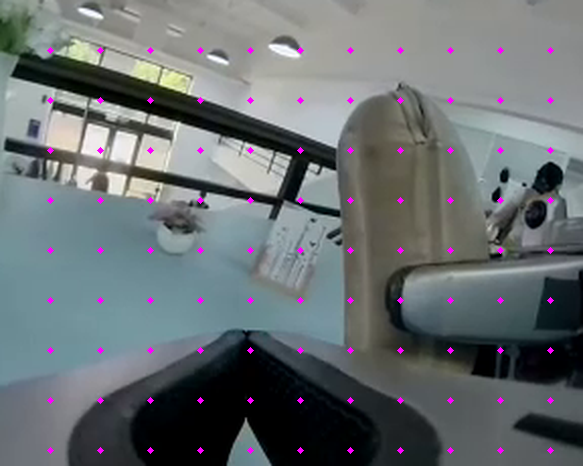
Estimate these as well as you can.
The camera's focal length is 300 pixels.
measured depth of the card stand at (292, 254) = 0.52 meters.
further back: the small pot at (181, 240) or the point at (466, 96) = The point at (466, 96).
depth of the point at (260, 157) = 5.86 meters.
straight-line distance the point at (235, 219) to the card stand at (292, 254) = 0.31 meters.
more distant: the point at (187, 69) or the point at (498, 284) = The point at (187, 69).
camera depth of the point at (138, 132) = 5.50 meters.
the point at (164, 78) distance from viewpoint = 5.35 meters.
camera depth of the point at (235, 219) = 0.79 meters.
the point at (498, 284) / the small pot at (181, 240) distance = 0.44 meters.
